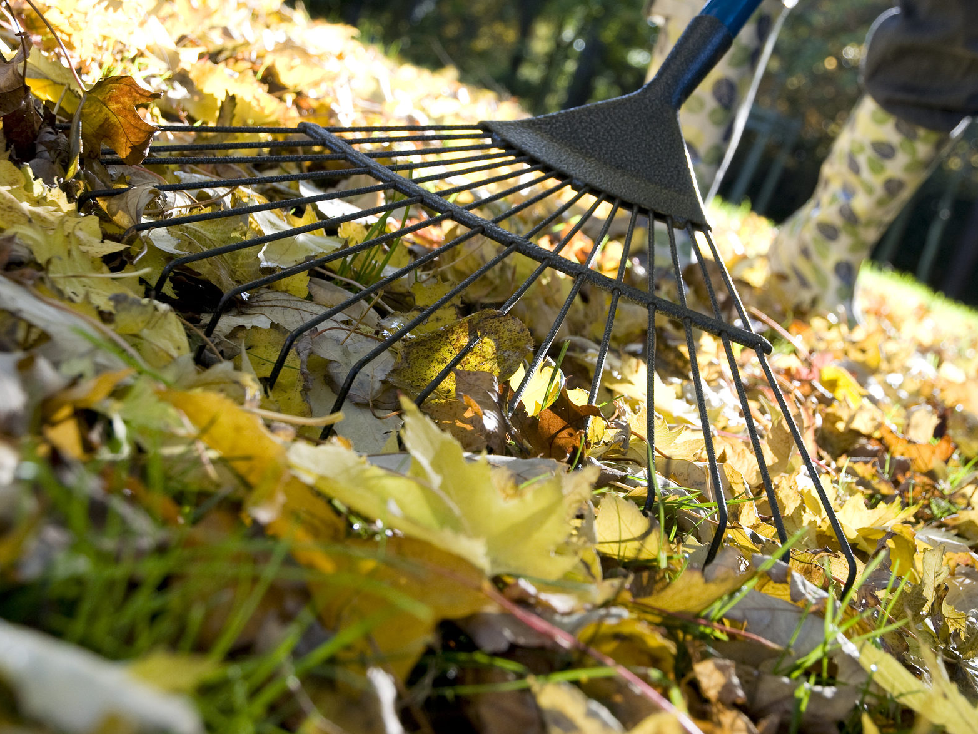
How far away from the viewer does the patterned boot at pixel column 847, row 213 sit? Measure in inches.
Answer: Estimated at 43.6 inches.
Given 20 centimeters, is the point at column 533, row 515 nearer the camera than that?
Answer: no
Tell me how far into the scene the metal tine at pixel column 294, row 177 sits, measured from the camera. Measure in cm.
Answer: It's about 44.7 centimeters away.
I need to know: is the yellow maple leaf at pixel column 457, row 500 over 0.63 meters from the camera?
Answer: no
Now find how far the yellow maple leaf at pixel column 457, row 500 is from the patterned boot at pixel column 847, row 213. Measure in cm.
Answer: The distance is about 90.0 centimeters.
